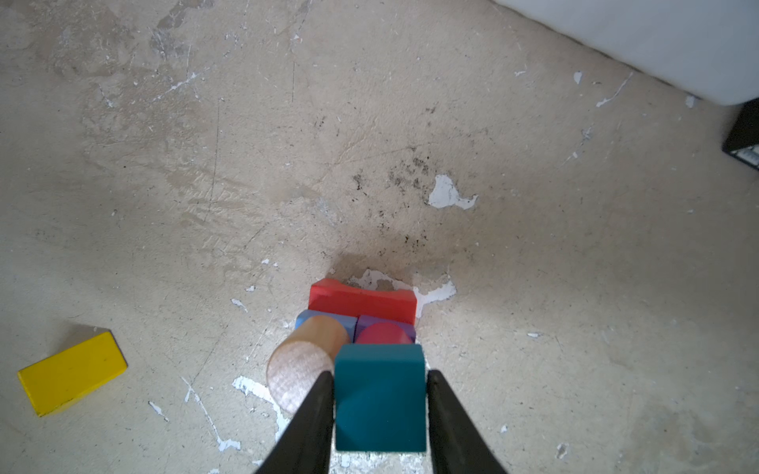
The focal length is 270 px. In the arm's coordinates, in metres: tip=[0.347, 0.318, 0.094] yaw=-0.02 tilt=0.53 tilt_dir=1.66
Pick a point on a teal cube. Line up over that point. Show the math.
Teal cube: pixel (380, 398)
Where the gripper would land: (375, 387)
Error right in the image ≈ 0.002 m
Error up in the image ≈ 0.001 m
Image right, in the arm's axes = (cos(yaw), sin(yaw)) = (cos(-0.02), sin(-0.02)) = (1.000, -0.020)
Image up, in the arm's axes = (-sin(yaw), cos(yaw)) = (0.020, 1.000)
Move = error right × image right + error up × image up = 0.002 × (1.000, -0.020) + 0.001 × (0.020, 1.000) = (0.002, 0.001) m
New position = tip + move = (0.347, 0.318) + (0.002, 0.001) = (0.349, 0.319) m
Distance to move = √(0.002² + 0.001²) = 0.002 m
Lined up before moving (within 0.02 m)? 0.002 < 0.02, so yes
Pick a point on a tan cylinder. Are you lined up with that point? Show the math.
Tan cylinder: pixel (305, 363)
Where the gripper would land: (375, 387)
Error right in the image ≈ -0.028 m
Error up in the image ≈ 0.004 m
Image right, in the arm's axes = (cos(yaw), sin(yaw)) = (cos(-0.02), sin(-0.02)) = (1.000, -0.020)
Image up, in the arm's axes = (-sin(yaw), cos(yaw)) = (0.020, 1.000)
Move = error right × image right + error up × image up = -0.028 × (1.000, -0.020) + 0.004 × (0.020, 1.000) = (-0.028, 0.005) m
New position = tip + move = (0.347, 0.318) + (-0.028, 0.005) = (0.319, 0.323) m
Distance to move = √((-0.028)² + 0.005²) = 0.028 m
Lined up (within 0.02 m)? 0.028 ≥ 0.02, so no
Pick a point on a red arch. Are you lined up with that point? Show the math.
Red arch: pixel (361, 300)
Where the gripper would land: (375, 387)
Error right in the image ≈ -0.011 m
Error up in the image ≈ 0.020 m
Image right, in the arm's axes = (cos(yaw), sin(yaw)) = (cos(-0.02), sin(-0.02)) = (1.000, -0.020)
Image up, in the arm's axes = (-sin(yaw), cos(yaw)) = (0.020, 1.000)
Move = error right × image right + error up × image up = -0.011 × (1.000, -0.020) + 0.020 × (0.020, 1.000) = (-0.011, 0.020) m
New position = tip + move = (0.347, 0.318) + (-0.011, 0.020) = (0.336, 0.338) m
Distance to move = √((-0.011)² + 0.020²) = 0.023 m
Lined up (within 0.02 m)? 0.023 ≥ 0.02, so no
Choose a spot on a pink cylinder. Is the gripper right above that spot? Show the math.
Pink cylinder: pixel (384, 334)
Where the gripper would land: (375, 387)
Error right in the image ≈ 0.002 m
Error up in the image ≈ 0.010 m
Image right, in the arm's axes = (cos(yaw), sin(yaw)) = (cos(-0.02), sin(-0.02)) = (1.000, -0.020)
Image up, in the arm's axes = (-sin(yaw), cos(yaw)) = (0.020, 1.000)
Move = error right × image right + error up × image up = 0.002 × (1.000, -0.020) + 0.010 × (0.020, 1.000) = (0.002, 0.010) m
New position = tip + move = (0.347, 0.318) + (0.002, 0.010) = (0.349, 0.328) m
Distance to move = √(0.002² + 0.010²) = 0.010 m
Lined up (within 0.02 m)? 0.010 < 0.02, so yes
